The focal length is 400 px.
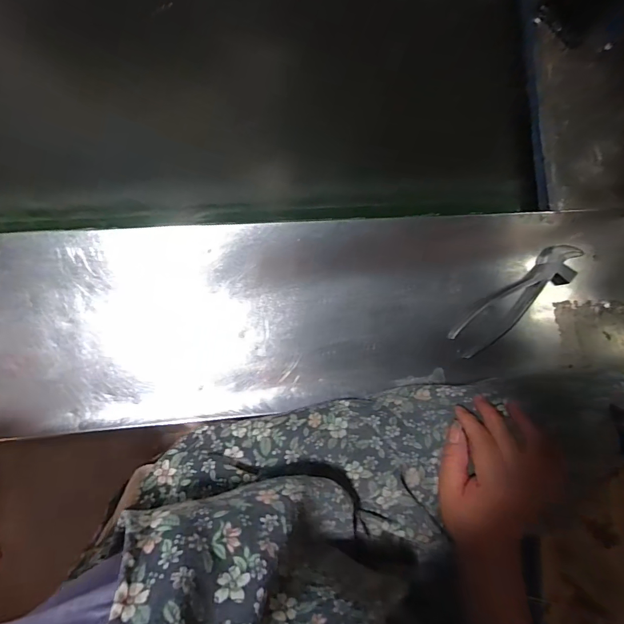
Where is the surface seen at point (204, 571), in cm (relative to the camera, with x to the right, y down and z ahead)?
(-5.8, 14.0, 21.4)

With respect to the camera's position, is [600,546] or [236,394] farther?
[600,546]

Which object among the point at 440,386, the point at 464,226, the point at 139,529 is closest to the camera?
the point at 139,529

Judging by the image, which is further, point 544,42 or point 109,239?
point 544,42

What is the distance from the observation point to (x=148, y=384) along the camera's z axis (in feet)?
1.50

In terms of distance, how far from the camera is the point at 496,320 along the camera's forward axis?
1.595 ft

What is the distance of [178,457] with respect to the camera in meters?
0.40

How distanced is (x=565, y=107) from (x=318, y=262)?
0.38 metres

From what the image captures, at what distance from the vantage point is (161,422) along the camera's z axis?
1.495 ft

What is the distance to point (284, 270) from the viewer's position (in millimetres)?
468

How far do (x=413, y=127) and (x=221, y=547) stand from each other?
71.0 centimetres

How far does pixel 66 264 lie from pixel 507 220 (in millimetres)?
511

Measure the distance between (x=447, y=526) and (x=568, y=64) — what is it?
1.973ft

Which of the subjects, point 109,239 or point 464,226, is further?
point 464,226

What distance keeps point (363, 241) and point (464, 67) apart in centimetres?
39.7

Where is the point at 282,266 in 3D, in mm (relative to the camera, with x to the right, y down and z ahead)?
(-35, -53, 467)

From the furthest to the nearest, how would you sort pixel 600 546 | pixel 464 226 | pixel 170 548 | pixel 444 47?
1. pixel 600 546
2. pixel 444 47
3. pixel 464 226
4. pixel 170 548

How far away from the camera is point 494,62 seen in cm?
60.0

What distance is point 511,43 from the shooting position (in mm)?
577

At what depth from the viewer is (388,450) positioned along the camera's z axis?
0.40 meters

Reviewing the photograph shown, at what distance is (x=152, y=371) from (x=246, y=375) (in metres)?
0.11

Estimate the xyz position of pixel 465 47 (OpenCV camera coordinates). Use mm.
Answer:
(245, -422, 635)

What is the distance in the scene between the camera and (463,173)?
2.071 feet
